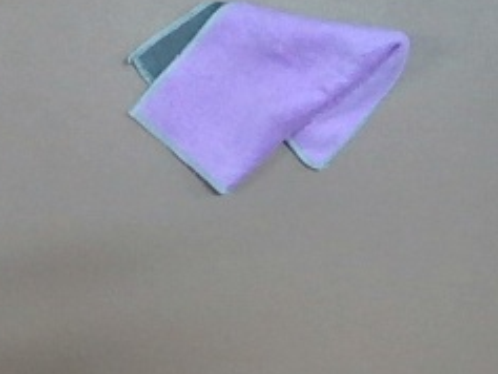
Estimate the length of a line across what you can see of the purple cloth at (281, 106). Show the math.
Real size ≈ 16.8 cm
Edge pixels: (151, 83), (362, 121)
Size in pixels = √((362 - 151)² + (121 - 83)²) = 214 px
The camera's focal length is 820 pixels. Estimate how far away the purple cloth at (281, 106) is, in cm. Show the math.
Distance = focal length · real size / size in pixels = 820 · 16.8 / 214 = 64.4 cm
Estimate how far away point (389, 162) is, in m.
0.643
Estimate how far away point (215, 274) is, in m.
0.646
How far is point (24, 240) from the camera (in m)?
0.637
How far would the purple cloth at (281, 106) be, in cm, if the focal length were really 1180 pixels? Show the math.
Distance = focal length · real size / size in pixels = 1180 · 16.8 / 214 = 92.6 cm
